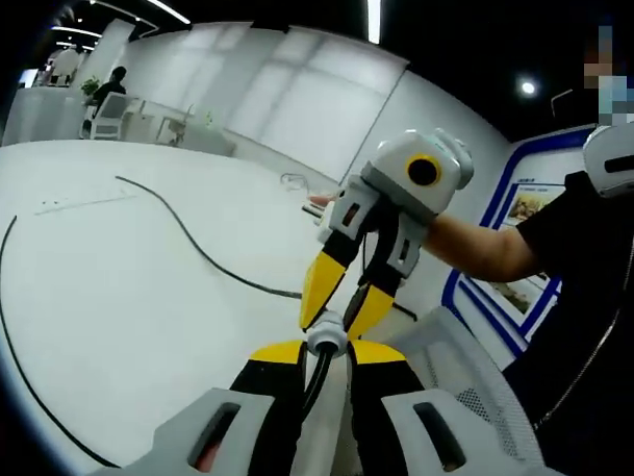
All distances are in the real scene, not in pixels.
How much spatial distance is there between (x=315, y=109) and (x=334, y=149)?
1.893 ft

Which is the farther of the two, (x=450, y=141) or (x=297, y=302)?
(x=297, y=302)

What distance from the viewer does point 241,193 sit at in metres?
0.854

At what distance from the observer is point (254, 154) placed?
2.641m

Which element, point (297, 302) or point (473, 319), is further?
point (473, 319)

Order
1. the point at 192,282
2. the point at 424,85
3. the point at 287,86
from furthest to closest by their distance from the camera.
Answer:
the point at 287,86, the point at 424,85, the point at 192,282

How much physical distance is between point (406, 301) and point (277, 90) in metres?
3.208

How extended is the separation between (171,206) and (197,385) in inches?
17.35

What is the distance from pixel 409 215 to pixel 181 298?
0.976ft

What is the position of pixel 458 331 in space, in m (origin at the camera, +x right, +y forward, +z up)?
(0.175, 0.214, -0.116)

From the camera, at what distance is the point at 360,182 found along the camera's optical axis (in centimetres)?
18.4

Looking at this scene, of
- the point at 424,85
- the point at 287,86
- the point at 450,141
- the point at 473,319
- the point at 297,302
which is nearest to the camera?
the point at 450,141

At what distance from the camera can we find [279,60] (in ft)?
7.506

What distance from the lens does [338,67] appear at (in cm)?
218.7

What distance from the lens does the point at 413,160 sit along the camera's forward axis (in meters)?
0.147

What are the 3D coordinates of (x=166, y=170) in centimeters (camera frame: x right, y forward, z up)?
(-55.9, 64.8, 25.1)

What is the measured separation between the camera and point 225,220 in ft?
1.825

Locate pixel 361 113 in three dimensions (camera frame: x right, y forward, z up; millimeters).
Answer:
(518, 2287, 1492)

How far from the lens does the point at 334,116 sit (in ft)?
7.741

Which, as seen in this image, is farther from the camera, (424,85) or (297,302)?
(424,85)

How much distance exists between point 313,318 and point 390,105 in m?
2.775

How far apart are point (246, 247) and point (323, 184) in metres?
2.185

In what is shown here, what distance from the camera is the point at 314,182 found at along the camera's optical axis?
2.574 meters
